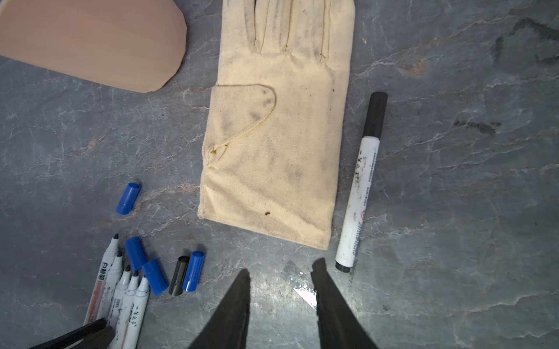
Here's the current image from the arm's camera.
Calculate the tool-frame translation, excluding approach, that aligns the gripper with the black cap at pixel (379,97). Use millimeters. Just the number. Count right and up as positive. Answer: [78, 64]
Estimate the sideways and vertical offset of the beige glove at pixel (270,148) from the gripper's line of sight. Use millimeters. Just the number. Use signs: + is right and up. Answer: [-9, 20]
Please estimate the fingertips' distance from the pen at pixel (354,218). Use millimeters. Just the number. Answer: 84
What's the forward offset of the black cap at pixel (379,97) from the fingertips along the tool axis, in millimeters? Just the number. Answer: 99
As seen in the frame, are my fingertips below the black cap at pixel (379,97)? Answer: yes
